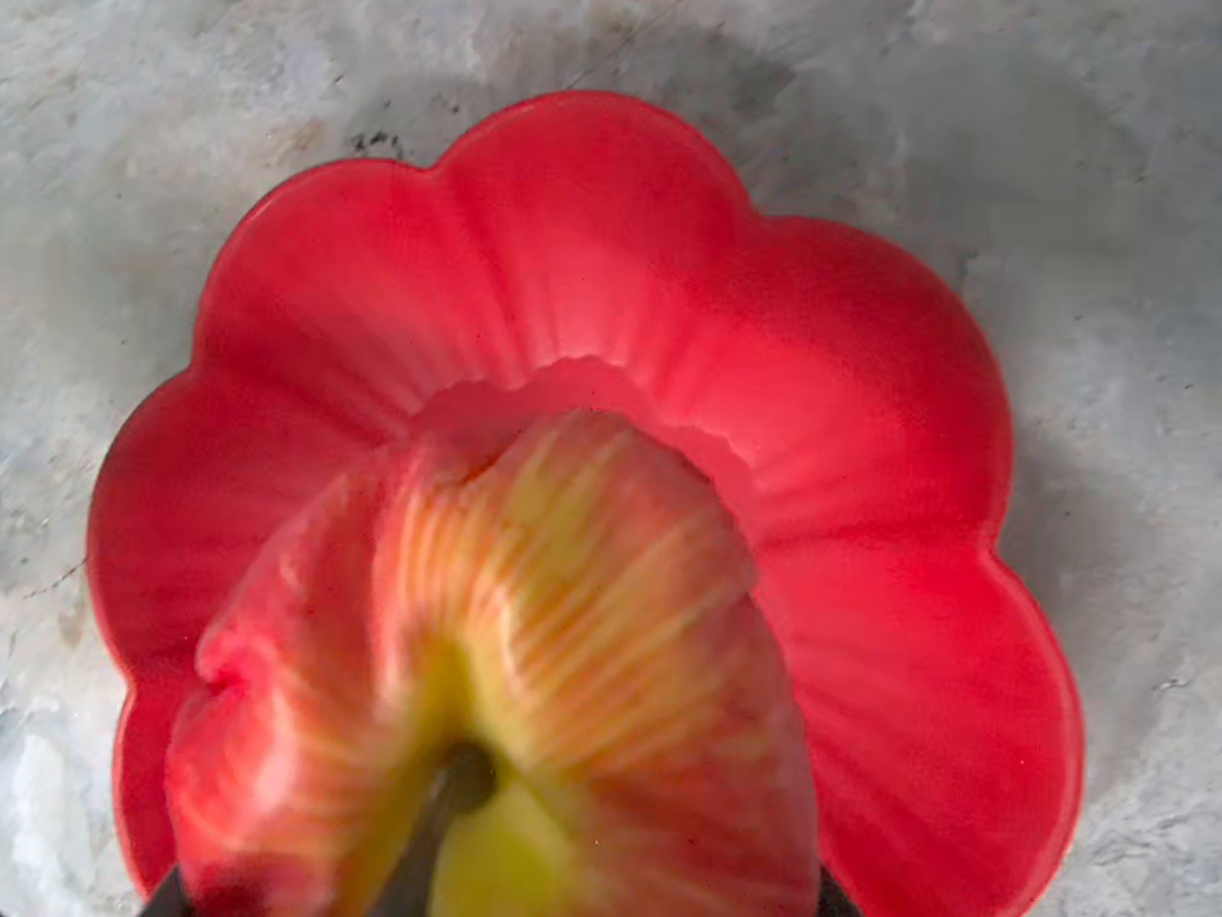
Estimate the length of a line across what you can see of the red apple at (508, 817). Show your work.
Physical size ≈ 5.2 cm
Edges: (182, 868), (809, 771)
Size in the image = √((809 - 182)² + (868 - 771)²) = 634 px
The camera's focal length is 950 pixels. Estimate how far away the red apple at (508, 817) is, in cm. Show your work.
Depth = focal length × physical size / size in the image = 950 × 5.2 / 634 = 7.8 cm
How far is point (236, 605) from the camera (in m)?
0.082
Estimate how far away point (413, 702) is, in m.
0.076
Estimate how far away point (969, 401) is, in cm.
21.4
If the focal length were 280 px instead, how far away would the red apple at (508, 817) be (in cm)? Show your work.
Depth = focal length × physical size / size in the image = 280 × 5.2 / 634 = 2.3 cm
